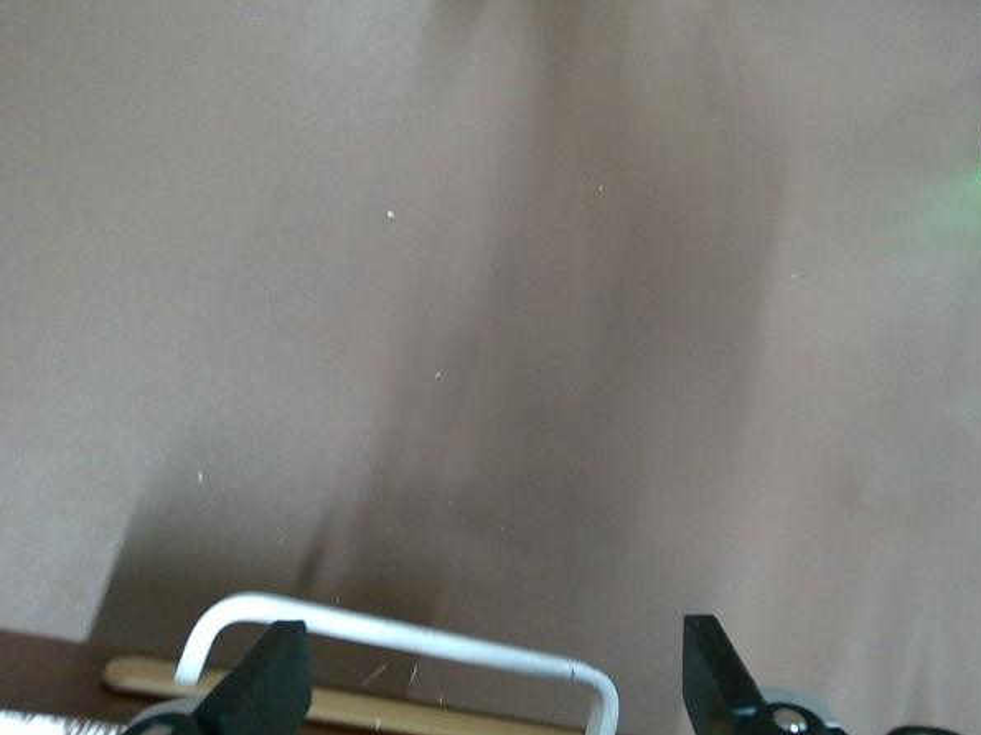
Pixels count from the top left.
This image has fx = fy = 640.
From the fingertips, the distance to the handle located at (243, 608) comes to 12 cm.
